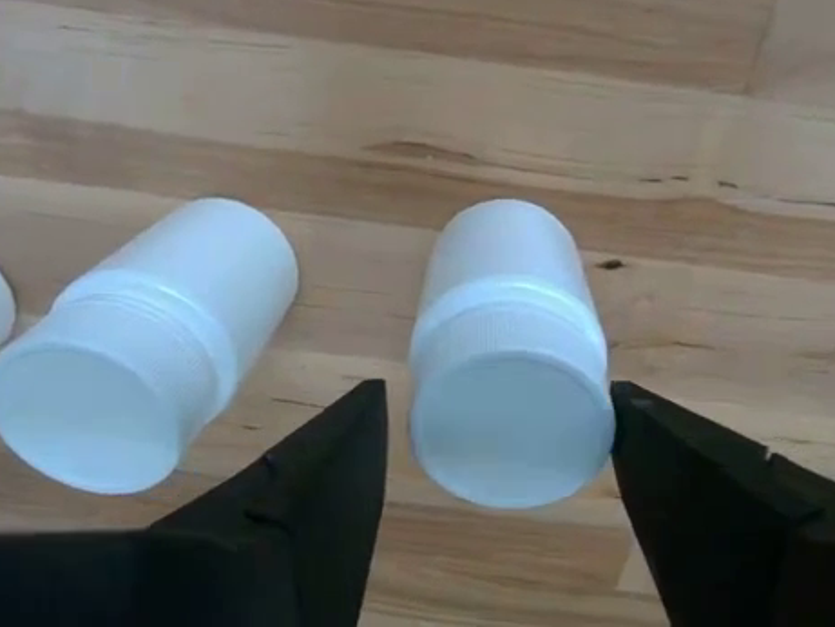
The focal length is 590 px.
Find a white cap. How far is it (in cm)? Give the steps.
Location: (509, 408)
Edges: (512, 303), (512, 508)
Span in the image = 508 - 303 = 205 px
Real span ~ 3.7 cm
Depth = focal length * real span / span in the image = 590 * 3.7 / 205 = 10.6 cm
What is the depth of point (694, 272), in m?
0.160
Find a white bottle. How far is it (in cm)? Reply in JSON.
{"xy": [509, 361], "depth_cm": 9.4}
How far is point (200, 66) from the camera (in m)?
0.141
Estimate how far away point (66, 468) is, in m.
0.108
